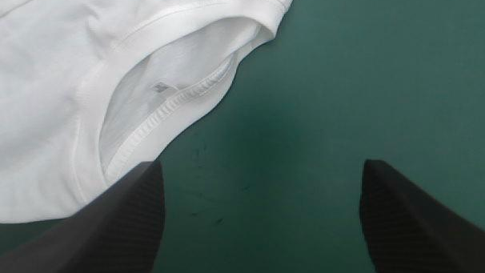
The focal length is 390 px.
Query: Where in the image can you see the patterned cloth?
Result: No patterned cloth in view, so I can't say.
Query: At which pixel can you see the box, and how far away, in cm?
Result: I don't see any box in this image.
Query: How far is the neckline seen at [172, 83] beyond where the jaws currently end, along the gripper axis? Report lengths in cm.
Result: 17.8 centimeters.
